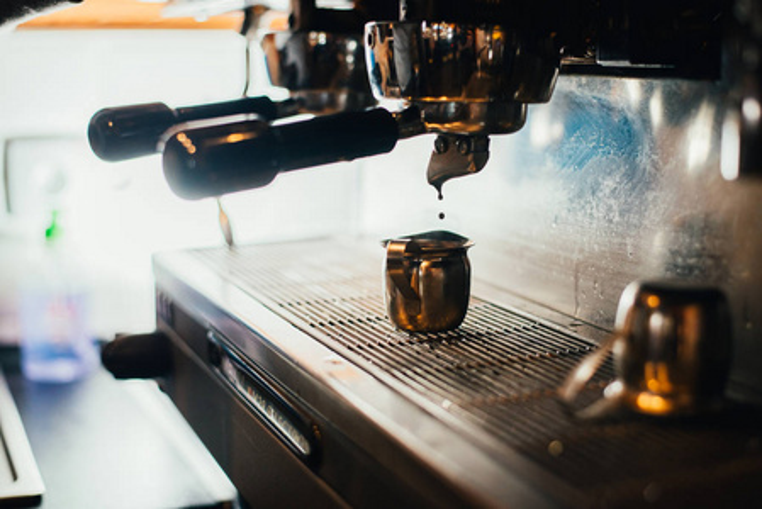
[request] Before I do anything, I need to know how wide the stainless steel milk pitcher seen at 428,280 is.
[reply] 58 millimetres
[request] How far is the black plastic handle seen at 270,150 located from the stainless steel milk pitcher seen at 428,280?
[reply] 148 millimetres
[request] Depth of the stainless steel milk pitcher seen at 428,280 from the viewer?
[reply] 821 millimetres
